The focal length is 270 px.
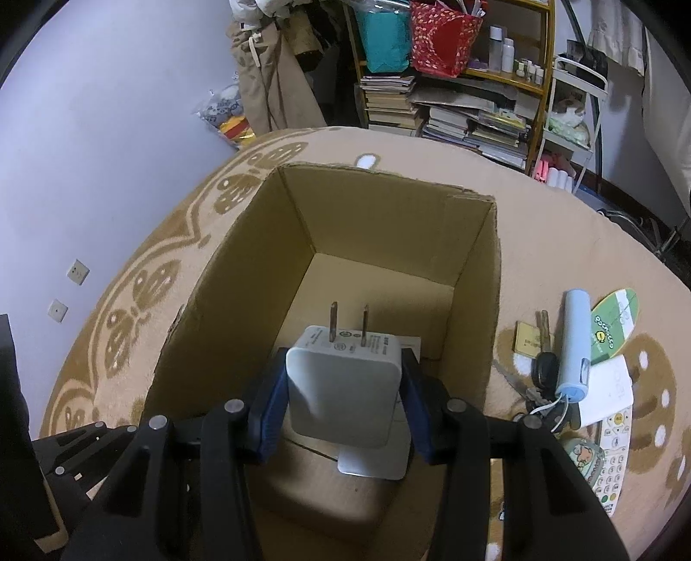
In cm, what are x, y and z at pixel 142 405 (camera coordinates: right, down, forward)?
(-21.9, 13.0, 20.6)

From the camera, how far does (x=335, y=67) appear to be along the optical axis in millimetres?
819

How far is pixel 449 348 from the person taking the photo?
0.169 metres

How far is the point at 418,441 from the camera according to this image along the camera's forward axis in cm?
7.2

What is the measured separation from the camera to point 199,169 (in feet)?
3.195

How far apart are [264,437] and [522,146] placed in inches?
42.35

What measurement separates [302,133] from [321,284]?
0.357 m

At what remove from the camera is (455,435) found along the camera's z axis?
63 mm

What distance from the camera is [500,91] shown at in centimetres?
59.6

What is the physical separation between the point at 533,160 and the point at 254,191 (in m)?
0.930

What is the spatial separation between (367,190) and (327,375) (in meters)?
0.114

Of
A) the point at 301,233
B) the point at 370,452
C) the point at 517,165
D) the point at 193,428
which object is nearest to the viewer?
the point at 193,428

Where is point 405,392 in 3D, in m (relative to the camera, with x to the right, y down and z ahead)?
(0.024, 0.041, 0.095)

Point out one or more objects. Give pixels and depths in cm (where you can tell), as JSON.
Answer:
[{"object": "open cardboard box", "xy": [475, 268]}, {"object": "white box", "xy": [609, 389]}, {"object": "white-and-blue cylinder", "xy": [575, 345]}, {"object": "green card", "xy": [613, 324]}, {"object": "white plug adapter", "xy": [346, 389], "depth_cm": 9.5}, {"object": "keypad remote", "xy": [613, 466]}]

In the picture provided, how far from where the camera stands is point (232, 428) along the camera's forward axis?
2.53 inches

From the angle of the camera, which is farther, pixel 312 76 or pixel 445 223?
pixel 312 76

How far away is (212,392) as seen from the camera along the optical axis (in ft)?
0.492

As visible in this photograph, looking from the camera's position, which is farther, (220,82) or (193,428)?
(220,82)
